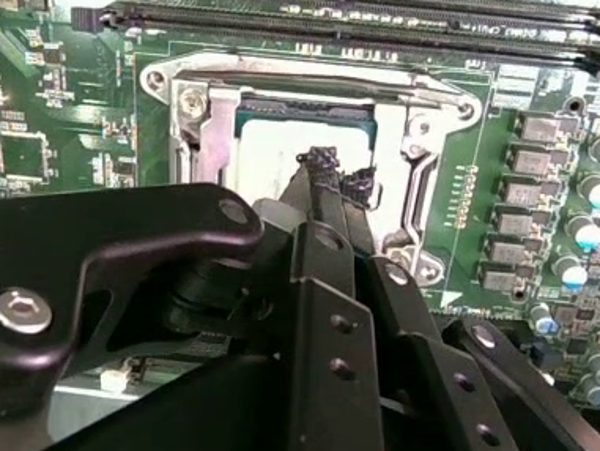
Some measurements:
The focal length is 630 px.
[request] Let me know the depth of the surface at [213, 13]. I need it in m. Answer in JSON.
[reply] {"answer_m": 0.179}
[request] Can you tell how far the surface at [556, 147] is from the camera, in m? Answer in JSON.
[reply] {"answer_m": 0.194}
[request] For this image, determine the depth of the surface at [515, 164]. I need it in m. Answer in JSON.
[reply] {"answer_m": 0.191}
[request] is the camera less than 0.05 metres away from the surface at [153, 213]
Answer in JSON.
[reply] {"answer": false}
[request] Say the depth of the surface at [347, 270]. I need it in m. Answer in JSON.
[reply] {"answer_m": 0.113}
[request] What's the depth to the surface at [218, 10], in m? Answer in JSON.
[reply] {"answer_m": 0.179}
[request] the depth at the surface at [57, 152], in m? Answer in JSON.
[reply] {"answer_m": 0.202}
